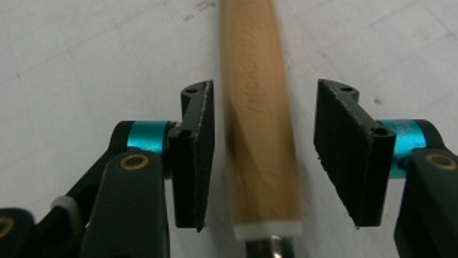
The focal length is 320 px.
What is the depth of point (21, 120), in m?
0.134
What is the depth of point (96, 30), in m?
0.147
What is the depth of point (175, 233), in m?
0.110
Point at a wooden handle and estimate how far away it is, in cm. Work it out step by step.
Position in the image: (255, 57)
Edges: (224, 100), (288, 93)
Apparent size = √((288 − 224)² + (100 − 93)²) = 64 px
Real size ≈ 1.8 cm
Depth = focal length × real size ÷ apparent size = 320 × 1.8 ÷ 64 = 9.0 cm
